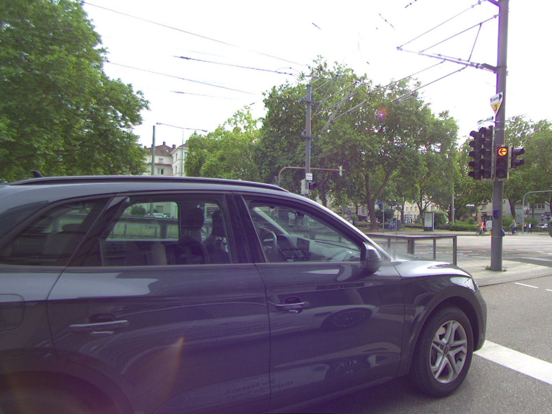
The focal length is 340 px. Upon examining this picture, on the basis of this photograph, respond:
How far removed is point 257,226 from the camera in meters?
3.84

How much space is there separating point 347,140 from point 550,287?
28.8 m

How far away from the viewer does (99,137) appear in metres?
30.9

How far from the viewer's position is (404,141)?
35.4 metres

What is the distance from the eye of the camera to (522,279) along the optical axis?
284 inches

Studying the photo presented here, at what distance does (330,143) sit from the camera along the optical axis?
1415 inches

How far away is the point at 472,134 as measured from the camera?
9.07 meters

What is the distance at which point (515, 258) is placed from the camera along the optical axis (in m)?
10.5

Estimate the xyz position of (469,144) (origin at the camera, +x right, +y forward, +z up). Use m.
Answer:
(5.35, 9.06, 1.67)

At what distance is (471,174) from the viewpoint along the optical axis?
9.14 meters

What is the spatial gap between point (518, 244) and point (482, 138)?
37.6 feet

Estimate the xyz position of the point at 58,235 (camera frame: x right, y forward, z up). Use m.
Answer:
(-1.09, 1.78, -0.14)

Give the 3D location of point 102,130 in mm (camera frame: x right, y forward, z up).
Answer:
(-15172, 31035, 6445)

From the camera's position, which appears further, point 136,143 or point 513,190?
point 513,190

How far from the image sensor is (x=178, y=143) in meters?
80.3

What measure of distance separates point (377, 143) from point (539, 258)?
2947 centimetres

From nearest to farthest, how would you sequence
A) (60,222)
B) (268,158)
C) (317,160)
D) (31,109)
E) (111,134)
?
1. (60,222)
2. (31,109)
3. (111,134)
4. (317,160)
5. (268,158)

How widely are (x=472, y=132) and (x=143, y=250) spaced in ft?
30.2

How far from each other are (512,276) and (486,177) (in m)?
2.62

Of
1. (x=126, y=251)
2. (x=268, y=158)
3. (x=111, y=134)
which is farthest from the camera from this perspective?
(x=268, y=158)

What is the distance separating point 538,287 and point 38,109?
31.1m

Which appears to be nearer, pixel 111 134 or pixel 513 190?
pixel 111 134

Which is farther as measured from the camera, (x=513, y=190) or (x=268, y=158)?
(x=513, y=190)
